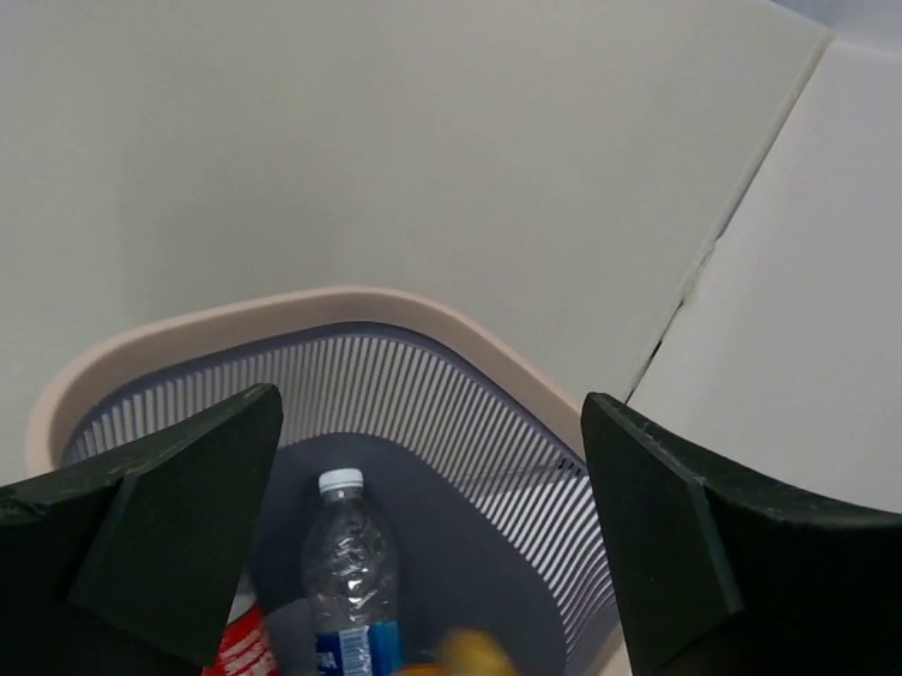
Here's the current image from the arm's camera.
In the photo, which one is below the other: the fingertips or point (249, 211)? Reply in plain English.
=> In the photo, the fingertips are below point (249, 211).
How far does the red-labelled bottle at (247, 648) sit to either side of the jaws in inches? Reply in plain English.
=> The off-center distance of the red-labelled bottle at (247, 648) from the gripper centerline is 4.3 in left.
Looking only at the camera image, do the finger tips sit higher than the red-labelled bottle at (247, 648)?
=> Yes.
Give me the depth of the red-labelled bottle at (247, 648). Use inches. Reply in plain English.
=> From the lens, the red-labelled bottle at (247, 648) is about 12.1 in away.
